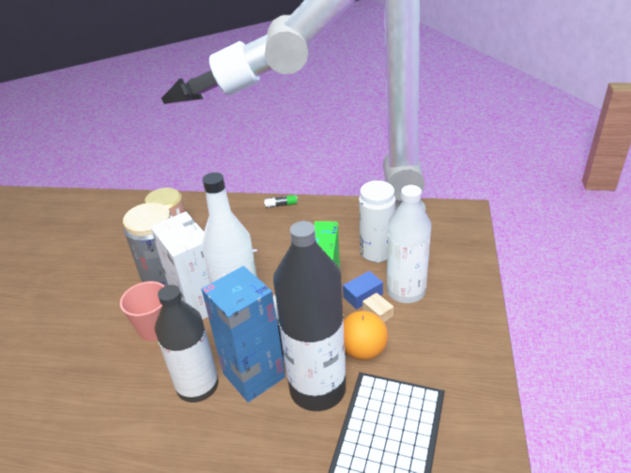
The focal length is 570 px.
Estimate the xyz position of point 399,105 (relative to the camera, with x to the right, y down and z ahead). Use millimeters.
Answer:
(147, -229, 1005)

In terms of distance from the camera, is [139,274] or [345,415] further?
[139,274]

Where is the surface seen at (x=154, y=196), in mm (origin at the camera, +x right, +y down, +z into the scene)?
(-316, -78, 1122)

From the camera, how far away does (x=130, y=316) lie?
928mm

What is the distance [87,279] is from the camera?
1.11 meters

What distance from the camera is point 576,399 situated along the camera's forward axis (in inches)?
67.32

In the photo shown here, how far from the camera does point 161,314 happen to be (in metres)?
0.78

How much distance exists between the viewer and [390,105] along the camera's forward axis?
101.9cm

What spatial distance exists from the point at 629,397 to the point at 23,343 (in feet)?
5.34

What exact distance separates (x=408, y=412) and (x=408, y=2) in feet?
2.04

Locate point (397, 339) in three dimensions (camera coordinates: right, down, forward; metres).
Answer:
(0.135, 0.170, 0.948)

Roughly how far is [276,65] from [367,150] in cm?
195.7

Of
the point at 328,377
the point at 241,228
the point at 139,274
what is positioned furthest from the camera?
the point at 139,274

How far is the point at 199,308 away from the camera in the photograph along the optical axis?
3.246 feet

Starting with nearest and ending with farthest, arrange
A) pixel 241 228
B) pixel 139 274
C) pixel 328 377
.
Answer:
pixel 328 377 → pixel 241 228 → pixel 139 274

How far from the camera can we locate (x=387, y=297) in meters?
1.02

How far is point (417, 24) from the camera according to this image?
0.93m

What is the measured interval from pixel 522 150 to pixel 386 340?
2.18 m

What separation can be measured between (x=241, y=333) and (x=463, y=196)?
1.93 meters

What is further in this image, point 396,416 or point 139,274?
point 139,274

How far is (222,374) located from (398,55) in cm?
59.4

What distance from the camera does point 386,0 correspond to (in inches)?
35.76
